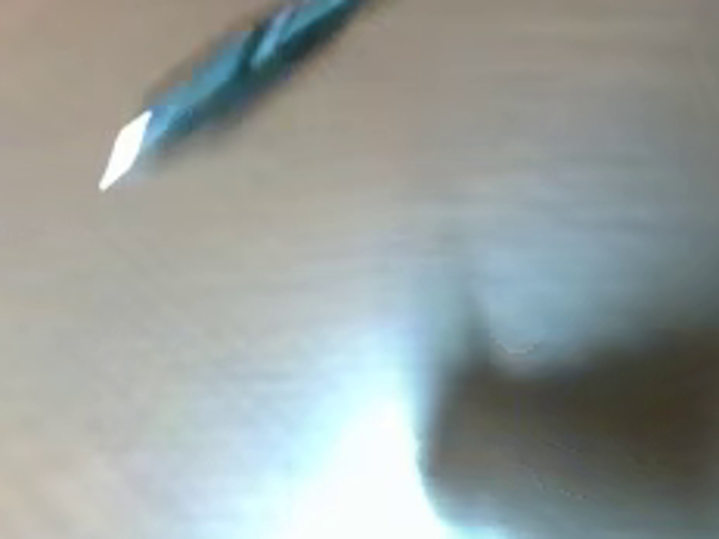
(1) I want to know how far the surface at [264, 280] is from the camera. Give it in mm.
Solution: 147 millimeters
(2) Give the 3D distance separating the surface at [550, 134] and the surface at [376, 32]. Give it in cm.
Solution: 2.9 centimeters
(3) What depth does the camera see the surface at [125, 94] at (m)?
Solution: 0.160 meters
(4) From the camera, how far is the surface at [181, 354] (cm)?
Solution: 15.5 centimeters
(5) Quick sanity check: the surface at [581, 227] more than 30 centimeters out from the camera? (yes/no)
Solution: No
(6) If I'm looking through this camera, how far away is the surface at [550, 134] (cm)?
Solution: 12.4 centimeters
